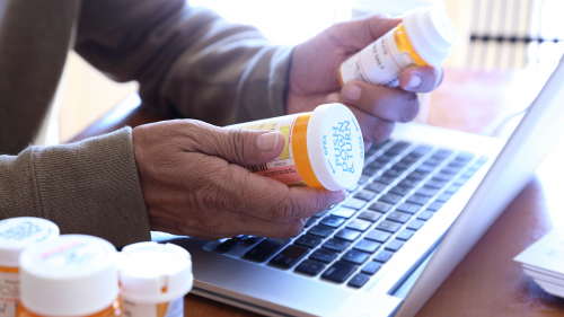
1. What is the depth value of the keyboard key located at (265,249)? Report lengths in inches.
Around 16.9 inches.
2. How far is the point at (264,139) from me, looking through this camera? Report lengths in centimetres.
It's 39.1 centimetres away.
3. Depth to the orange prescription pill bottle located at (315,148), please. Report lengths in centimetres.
That's 37.9 centimetres.
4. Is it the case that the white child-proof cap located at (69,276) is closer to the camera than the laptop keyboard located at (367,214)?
Yes
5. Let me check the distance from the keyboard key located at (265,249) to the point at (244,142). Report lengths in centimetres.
Somewhere around 6.6 centimetres.
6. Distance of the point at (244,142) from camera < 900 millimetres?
Yes
